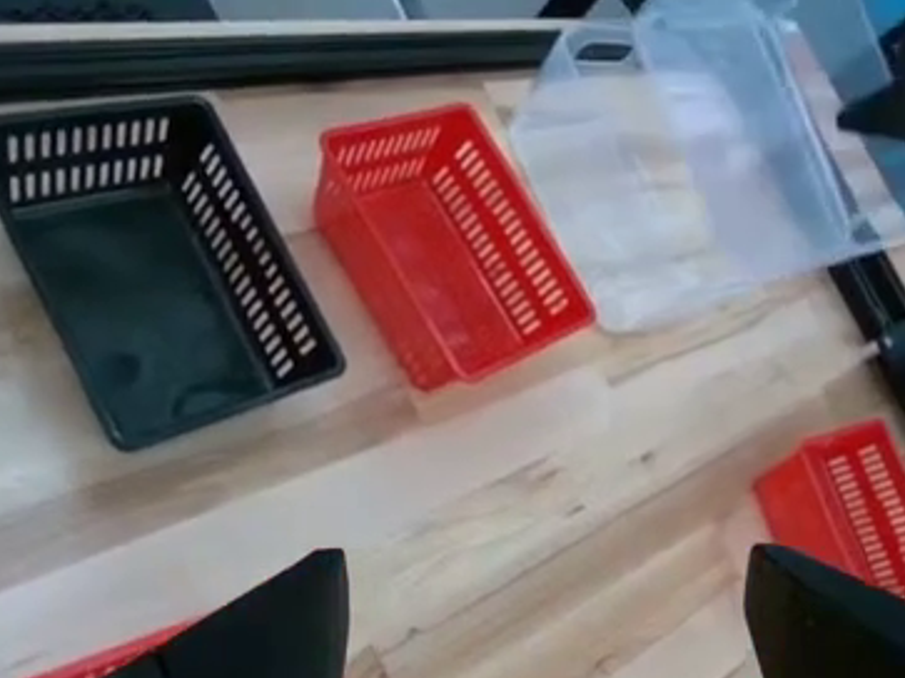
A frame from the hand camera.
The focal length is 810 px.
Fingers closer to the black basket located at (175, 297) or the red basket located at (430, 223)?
black basket
